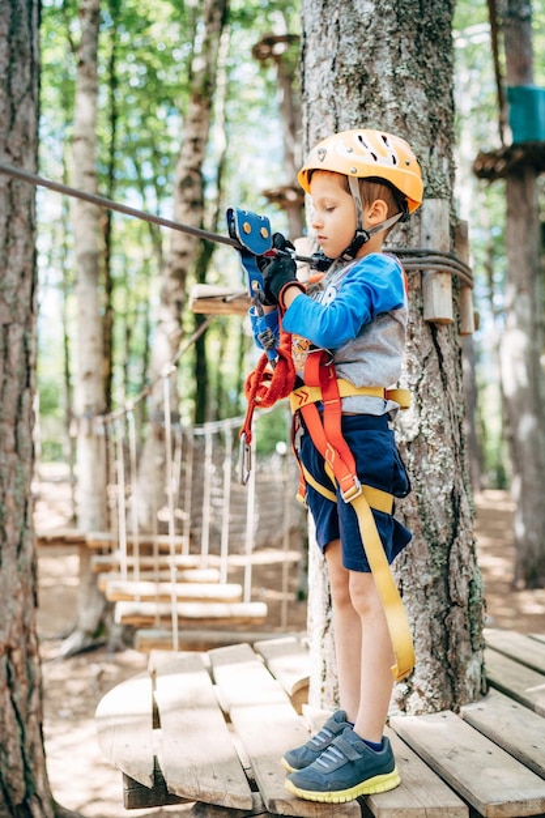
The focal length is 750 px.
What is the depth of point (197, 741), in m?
1.759
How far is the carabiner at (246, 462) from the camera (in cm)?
170.2
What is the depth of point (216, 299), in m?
2.330
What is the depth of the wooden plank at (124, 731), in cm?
185.6
